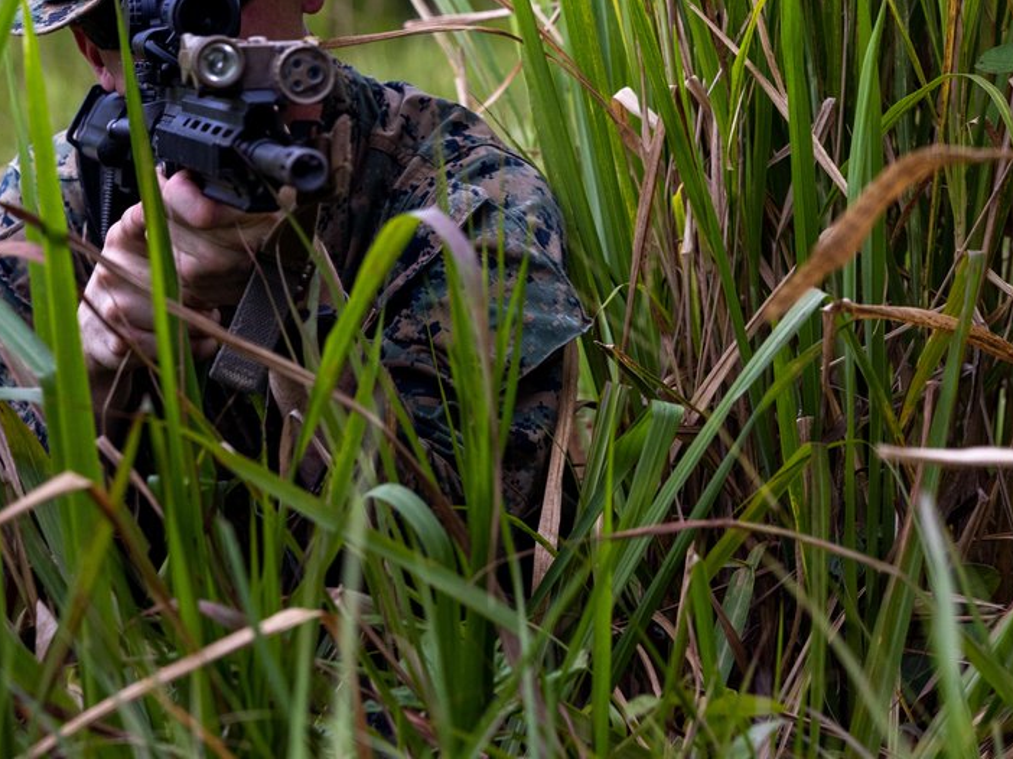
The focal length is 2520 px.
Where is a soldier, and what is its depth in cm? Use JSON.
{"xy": [362, 130], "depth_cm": 230.9}
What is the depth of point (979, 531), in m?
2.05
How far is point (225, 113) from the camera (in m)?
1.90
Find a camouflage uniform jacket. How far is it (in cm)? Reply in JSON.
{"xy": [414, 289], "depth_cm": 224.2}
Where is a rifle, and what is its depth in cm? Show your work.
Pixel: (199, 100)
Opposite edges: (82, 179), (303, 41)
Size in pixels = sqrt((303 - 82)^2 + (179 - 41)^2) = 261 px
True size ≈ 20.0 cm
Depth = focal length * true size / size in pixels = 2520 * 20.0 / 261 = 193.1 cm
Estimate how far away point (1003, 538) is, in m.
2.03
